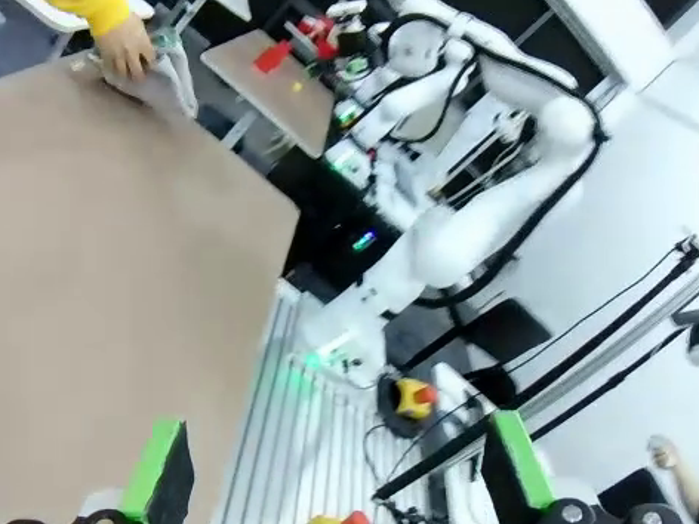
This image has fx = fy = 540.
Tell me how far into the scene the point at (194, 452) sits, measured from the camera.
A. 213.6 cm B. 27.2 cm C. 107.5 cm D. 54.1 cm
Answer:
D.
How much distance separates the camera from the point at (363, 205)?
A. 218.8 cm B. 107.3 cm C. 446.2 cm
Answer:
A.
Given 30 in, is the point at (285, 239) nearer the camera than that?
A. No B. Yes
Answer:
A.
